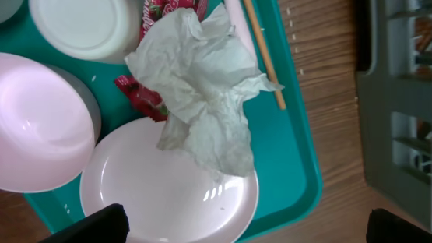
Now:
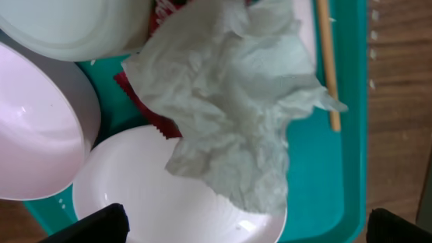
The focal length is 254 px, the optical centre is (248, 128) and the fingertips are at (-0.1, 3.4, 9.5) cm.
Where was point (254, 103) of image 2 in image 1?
[216, 88]
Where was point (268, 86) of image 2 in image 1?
[224, 77]
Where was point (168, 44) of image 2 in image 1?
[154, 43]
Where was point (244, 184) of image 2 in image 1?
[218, 149]
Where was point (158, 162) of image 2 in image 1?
[151, 146]
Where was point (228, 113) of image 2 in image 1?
[196, 89]
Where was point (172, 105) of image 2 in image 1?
[159, 83]
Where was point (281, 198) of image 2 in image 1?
[249, 164]
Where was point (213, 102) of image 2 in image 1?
[185, 80]
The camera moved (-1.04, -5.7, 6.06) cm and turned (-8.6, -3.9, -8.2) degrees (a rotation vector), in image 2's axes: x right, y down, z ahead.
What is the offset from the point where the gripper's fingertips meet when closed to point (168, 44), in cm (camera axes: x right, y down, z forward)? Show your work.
In image 1: (154, 43)
Lens distortion: small
With the camera's turn undone = (154, 43) rotated by (8.6, 3.9, 8.2) degrees = (184, -12)
Disparity in y = -12 − 44 = -56 px
Pixels from centre = -12 − 128 = -140 px
Depth = (focal length × move down − pixels from centre × move ahead) ÷ disparity = (254 × (-5.7) − (-140) × 6.06) ÷ (-56) = (-1447.8 − (-848.4)) ÷ (-56) = -599.4 ÷ (-56) = 10.7 cm
Right of the camera = (x − centre x) × depth ÷ focal length = (168 − 248) × 10.7 ÷ 254 = -3.4 cm
Down from the camera = (y − centre y) × depth ÷ focal length = (44 − 128) × 10.7 ÷ 254 = -3.5 cm
From the fingertips = (right, down, depth) − fingertips = (-3.4, -3.5, 10.7) − (-0.1, 3.4, 9.5) = (-3.3, -6.9, 1.2) cm
Between the fingers? no
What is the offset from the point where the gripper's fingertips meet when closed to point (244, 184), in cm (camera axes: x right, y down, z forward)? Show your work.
In image 1: (218, 149)
Lens distortion: small
With the camera's turn undone = (218, 149) rotated by (8.6, 3.9, 8.2) degrees = (235, 108)
Disparity in y = 108 − 184 = -76 px
Pixels from centre = 108 − 128 = -20 px
Depth = (focal length × move down − pixels from centre × move ahead) ÷ disparity = (254 × (-5.7) − (-20) × 6.06) ÷ (-76) = (-1447.8 − (-121.2)) ÷ (-76) = -1326.6 ÷ (-76) = 17.5 cm
Right of the camera = (x − centre x) × depth ÷ focal length = (244 − 248) × 17.5 ÷ 254 = -0.3 cm
Down from the camera = (y − centre y) × depth ÷ focal length = (184 − 128) × 17.5 ÷ 254 = 3.9 cm
From the fingertips = (right, down, depth) − fingertips = (-0.3, 3.9, 17.5) − (-0.1, 3.4, 9.5) = (-0.2, 0.5, 8.0) cm
Between the fingers? no
